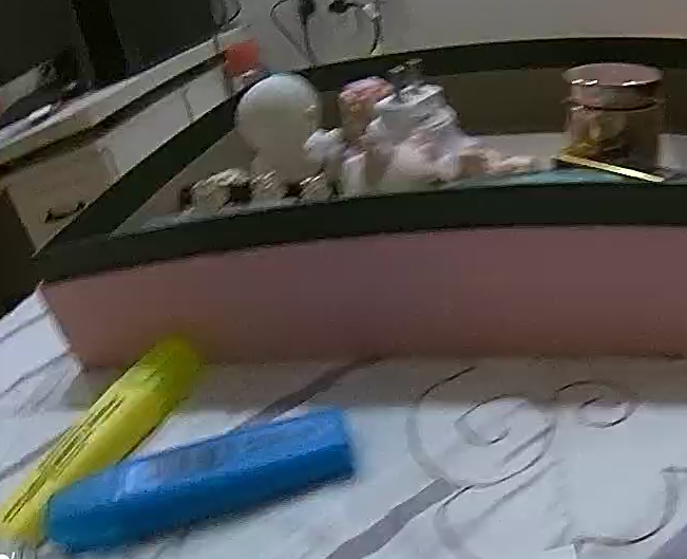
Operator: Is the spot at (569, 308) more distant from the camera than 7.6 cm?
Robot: Yes.
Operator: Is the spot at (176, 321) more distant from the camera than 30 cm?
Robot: No.
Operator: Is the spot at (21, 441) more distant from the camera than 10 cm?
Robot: Yes.
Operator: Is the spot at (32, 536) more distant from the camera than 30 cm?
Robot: No.
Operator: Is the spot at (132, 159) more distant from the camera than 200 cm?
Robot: No.
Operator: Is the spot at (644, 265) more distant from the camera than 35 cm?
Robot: No.
